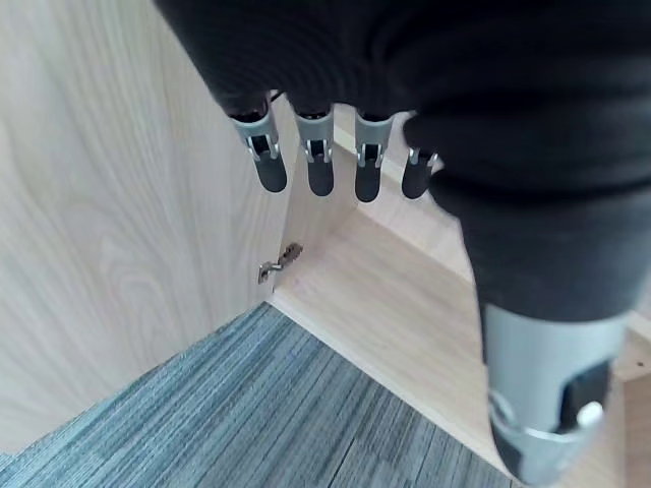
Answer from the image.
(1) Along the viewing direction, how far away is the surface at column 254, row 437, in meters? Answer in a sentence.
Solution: The depth of the surface at column 254, row 437 is 0.499 m.
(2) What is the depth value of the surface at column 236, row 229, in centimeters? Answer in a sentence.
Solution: The surface at column 236, row 229 lies at roughly 38.3 cm from the camera.
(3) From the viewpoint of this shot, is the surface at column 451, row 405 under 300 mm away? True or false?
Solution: false
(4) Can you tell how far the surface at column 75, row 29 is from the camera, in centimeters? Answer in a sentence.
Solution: In this image, the depth of the surface at column 75, row 29 is roughly 16.6 cm.
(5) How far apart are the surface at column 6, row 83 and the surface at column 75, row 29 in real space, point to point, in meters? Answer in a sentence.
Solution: The 3D distance between the surface at column 6, row 83 and the surface at column 75, row 29 comes to 0.045 m.
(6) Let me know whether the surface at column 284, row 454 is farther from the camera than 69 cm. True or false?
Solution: false
